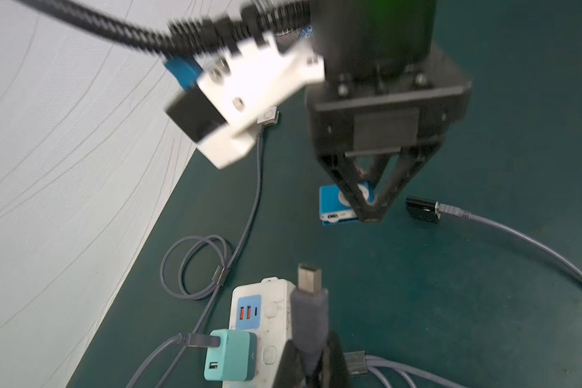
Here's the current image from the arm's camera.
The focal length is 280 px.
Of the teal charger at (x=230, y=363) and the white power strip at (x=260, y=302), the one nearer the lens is the teal charger.
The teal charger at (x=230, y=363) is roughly 5 centimetres across.
